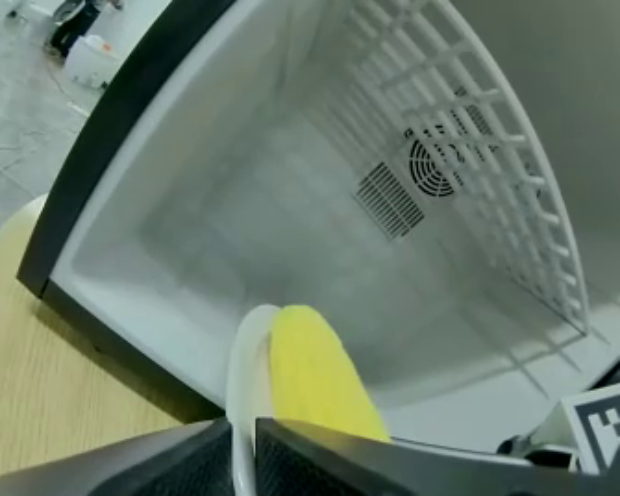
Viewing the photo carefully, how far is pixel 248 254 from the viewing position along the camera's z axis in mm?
329

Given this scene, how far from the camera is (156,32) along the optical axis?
9.3cm

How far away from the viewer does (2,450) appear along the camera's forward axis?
61 mm

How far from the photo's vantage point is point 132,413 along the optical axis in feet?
0.465

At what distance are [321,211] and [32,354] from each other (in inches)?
12.02

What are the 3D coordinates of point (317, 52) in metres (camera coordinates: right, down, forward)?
(0.016, -0.199, 0.266)

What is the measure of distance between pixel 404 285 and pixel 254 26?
32.8cm

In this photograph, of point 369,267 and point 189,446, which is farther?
point 369,267

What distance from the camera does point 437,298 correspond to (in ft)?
1.237

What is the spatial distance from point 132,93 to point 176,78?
2.2 centimetres

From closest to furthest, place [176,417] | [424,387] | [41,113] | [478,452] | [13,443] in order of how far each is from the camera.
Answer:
[13,443], [176,417], [478,452], [424,387], [41,113]

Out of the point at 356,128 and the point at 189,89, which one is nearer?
the point at 189,89

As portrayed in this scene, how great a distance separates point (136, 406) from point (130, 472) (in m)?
0.136

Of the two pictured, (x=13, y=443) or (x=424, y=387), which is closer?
(x=13, y=443)

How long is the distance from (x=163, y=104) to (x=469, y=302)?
0.410 metres

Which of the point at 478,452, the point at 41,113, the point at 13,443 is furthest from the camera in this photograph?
the point at 41,113

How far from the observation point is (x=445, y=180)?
0.326 m

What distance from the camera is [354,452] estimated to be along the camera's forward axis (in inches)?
2.84

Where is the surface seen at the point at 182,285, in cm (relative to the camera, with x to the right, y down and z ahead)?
(-10.0, 2.9, 20.3)

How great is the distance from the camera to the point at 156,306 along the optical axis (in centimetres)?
16.4

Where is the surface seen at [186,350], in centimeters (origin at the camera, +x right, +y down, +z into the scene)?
(-7.8, 6.6, 15.9)

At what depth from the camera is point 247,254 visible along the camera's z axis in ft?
1.078

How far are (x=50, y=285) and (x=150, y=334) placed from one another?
70 millimetres
